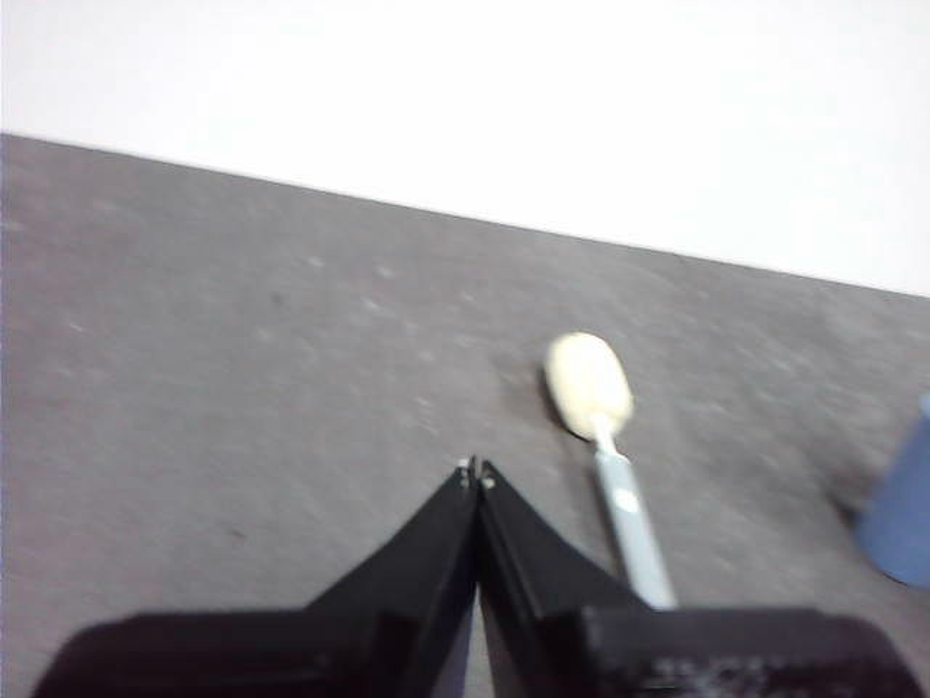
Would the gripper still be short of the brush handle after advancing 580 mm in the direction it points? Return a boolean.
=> false
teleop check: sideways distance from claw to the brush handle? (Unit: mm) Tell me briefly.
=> 89 mm to the right, approximately.
